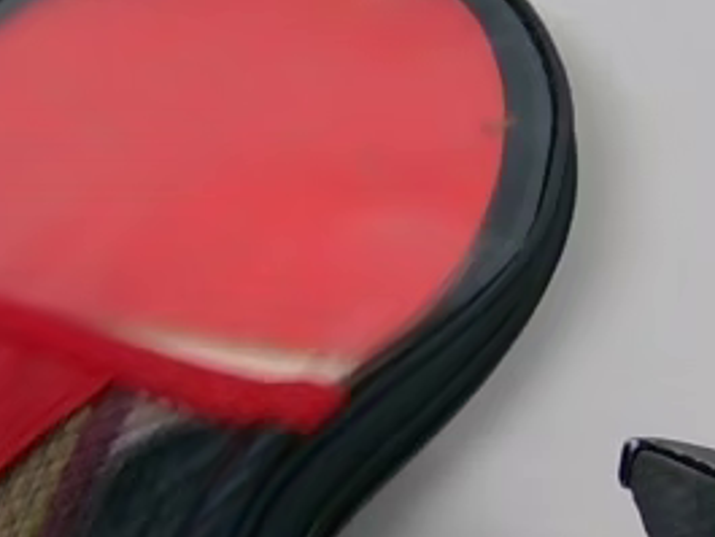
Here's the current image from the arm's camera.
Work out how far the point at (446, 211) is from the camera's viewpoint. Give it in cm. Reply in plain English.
I'd say 22.4 cm.
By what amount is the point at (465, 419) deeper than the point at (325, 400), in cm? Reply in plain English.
My estimate is 2.8 cm.
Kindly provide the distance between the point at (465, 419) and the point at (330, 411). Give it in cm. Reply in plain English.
They're about 3.9 cm apart.
